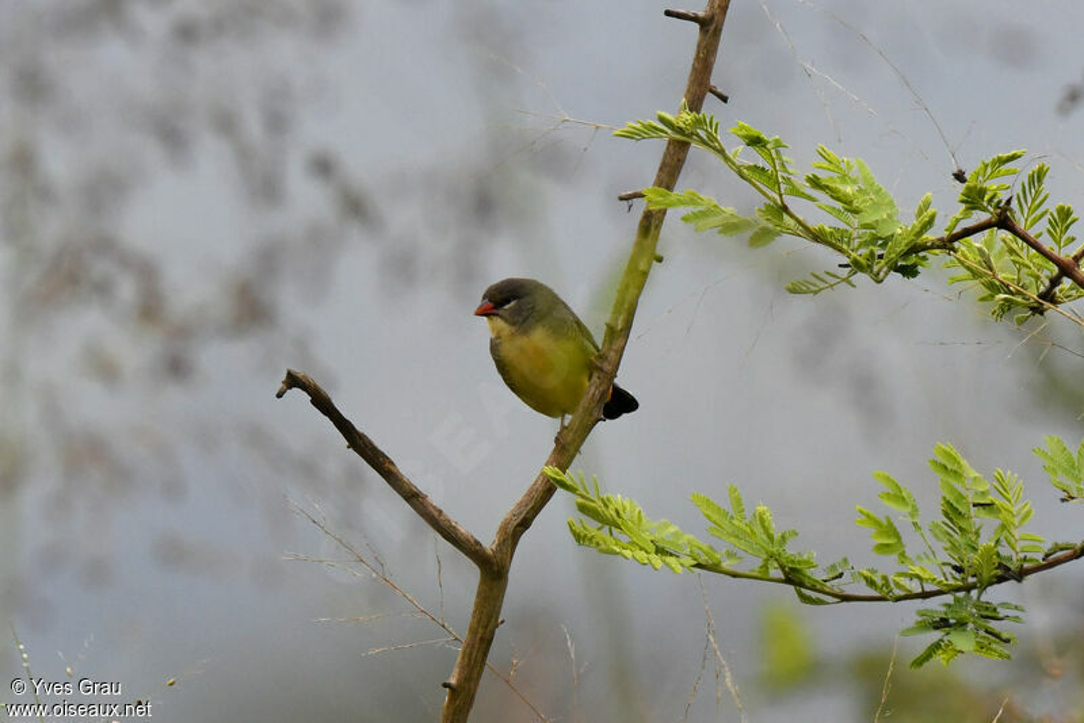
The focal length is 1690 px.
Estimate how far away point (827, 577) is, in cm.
42.3
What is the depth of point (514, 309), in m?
0.644
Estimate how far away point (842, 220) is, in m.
0.426
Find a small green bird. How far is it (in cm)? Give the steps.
Position in the image: (544, 348)
Edges: (491, 286), (606, 419)
Apparent size = sqrt((606 - 491)**2 + (419 - 286)**2) = 176 px
Real size ~ 6.5 cm
Distance = focal length * real size / apparent size = 1690 * 6.5 / 176 = 62.4 cm
